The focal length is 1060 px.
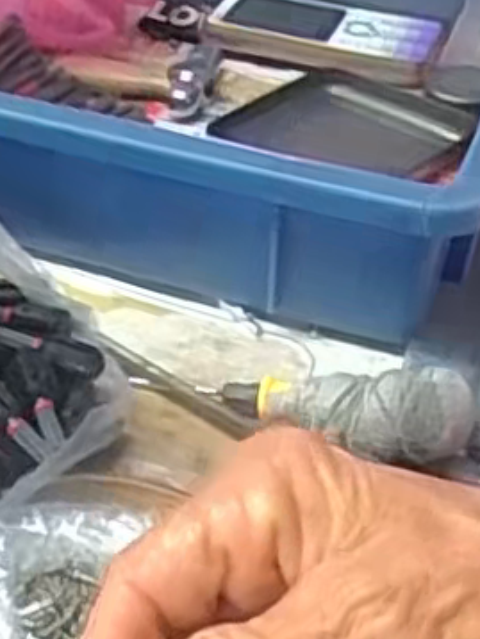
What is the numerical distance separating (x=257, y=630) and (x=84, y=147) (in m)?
0.23

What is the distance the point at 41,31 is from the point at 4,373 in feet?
0.80

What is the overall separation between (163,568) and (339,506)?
0.123ft

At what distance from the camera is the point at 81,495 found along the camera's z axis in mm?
330

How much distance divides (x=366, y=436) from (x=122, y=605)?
0.523 feet

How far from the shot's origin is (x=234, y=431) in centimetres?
37.5

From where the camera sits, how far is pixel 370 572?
0.20m

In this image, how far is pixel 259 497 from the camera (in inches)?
8.58

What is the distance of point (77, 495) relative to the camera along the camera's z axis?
331 millimetres

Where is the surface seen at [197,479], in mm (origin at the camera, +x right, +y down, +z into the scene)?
(-15, 54, 360)

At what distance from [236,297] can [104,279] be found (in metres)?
0.06

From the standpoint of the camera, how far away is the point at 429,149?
1.690 feet

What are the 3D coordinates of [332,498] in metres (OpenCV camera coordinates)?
(0.018, 0.036, 0.218)

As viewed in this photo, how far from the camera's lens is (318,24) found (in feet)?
1.98

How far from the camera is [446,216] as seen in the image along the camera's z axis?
0.35 metres

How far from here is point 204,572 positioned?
0.702ft

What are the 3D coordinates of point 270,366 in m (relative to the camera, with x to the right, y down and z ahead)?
(0.011, 0.018, 0.405)

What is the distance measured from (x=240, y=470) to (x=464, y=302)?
215 millimetres
